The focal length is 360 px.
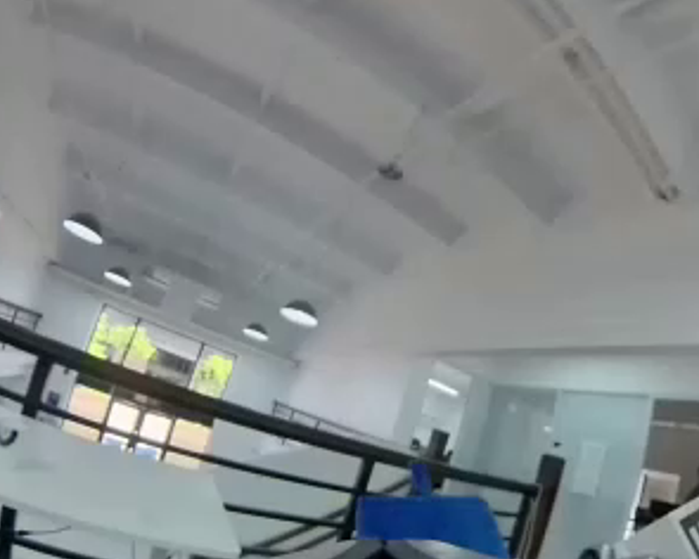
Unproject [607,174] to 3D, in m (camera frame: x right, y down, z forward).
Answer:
(2.270, -1.058, 2.827)

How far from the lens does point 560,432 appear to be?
403.4cm

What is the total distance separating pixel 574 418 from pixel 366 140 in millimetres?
4323

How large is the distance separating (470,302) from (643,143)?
2.45 meters

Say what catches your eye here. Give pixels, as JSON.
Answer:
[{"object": "blue cloth", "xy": [444, 529]}]

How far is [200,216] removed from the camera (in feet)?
19.08

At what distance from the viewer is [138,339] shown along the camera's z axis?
6.69 m

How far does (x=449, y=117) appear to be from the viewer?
299.6cm

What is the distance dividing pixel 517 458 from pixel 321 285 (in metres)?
4.59

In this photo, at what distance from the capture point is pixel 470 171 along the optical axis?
12.157 ft

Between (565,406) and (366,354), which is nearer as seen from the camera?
(565,406)

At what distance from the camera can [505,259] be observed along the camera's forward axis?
392.1 centimetres

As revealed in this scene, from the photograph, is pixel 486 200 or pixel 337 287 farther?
pixel 337 287

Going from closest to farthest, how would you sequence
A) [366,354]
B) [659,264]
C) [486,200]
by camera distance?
[659,264] → [486,200] → [366,354]

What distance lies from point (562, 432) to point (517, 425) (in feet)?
2.42

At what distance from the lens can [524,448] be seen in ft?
14.22

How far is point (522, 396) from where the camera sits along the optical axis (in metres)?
4.80

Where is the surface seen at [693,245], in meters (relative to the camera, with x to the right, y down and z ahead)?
(2.651, -0.428, 2.171)
